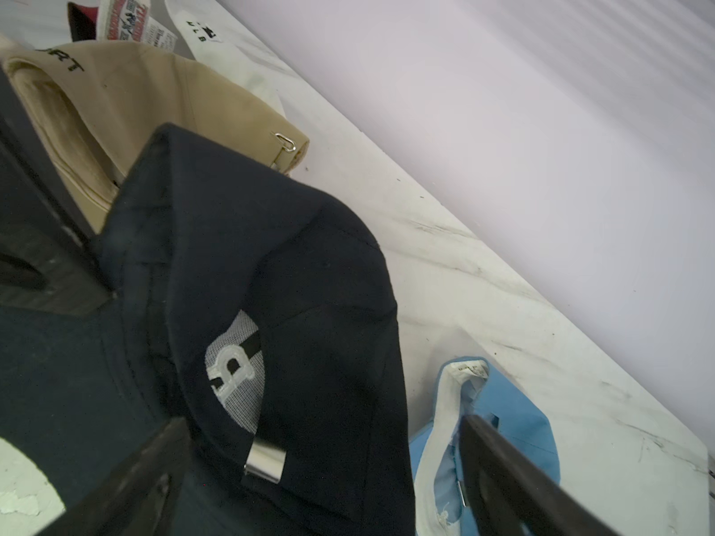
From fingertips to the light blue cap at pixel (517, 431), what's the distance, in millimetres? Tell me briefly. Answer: 332 millimetres from the fingertips.
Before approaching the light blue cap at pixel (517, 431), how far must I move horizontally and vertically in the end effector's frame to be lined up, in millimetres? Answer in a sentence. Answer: The gripper should go 211 millimetres to the right and 208 millimetres down.
